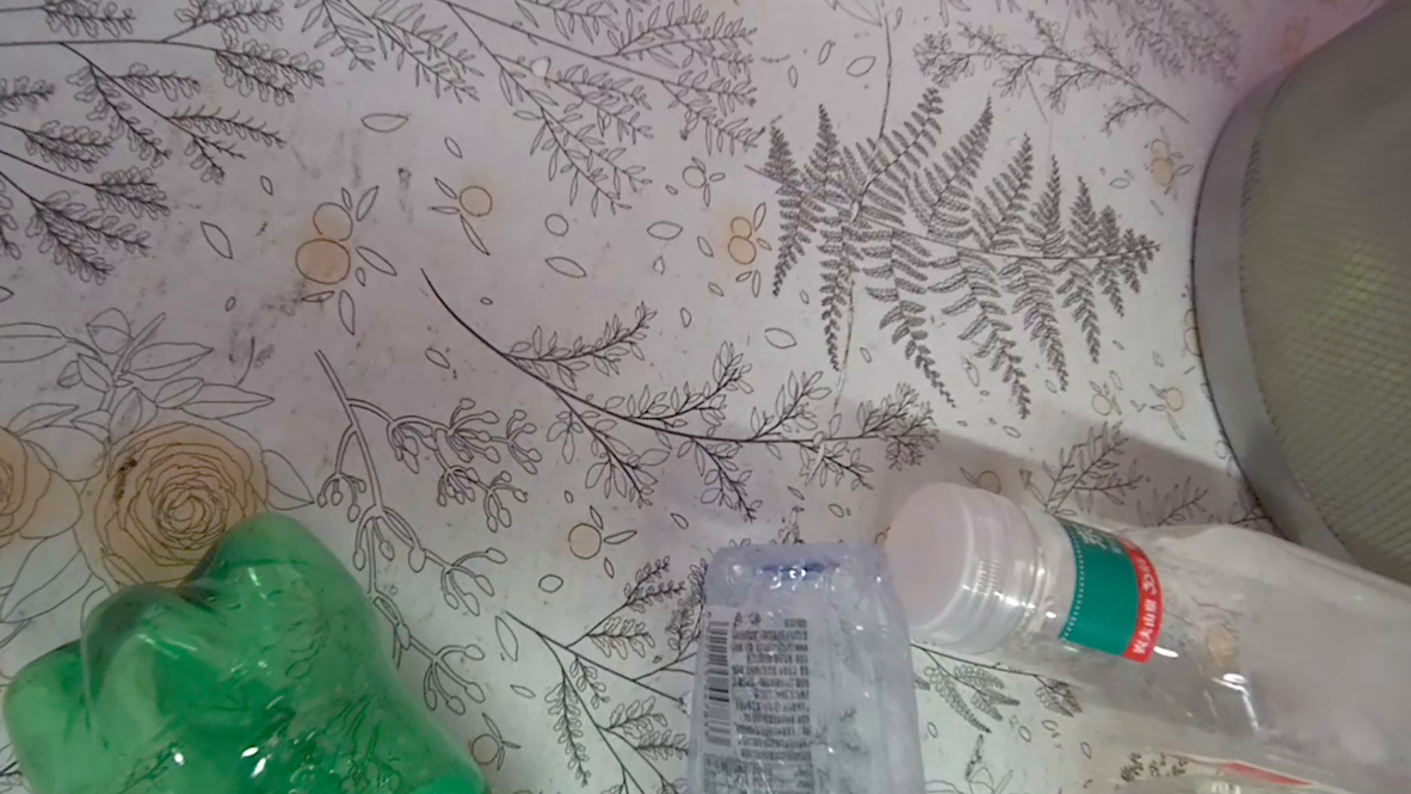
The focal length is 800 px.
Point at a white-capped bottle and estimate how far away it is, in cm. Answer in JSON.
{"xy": [1316, 672], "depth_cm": 20.8}
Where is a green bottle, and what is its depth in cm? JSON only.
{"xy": [217, 732], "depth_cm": 13.7}
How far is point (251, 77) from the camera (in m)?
0.20
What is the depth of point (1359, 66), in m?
0.25
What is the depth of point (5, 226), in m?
0.18
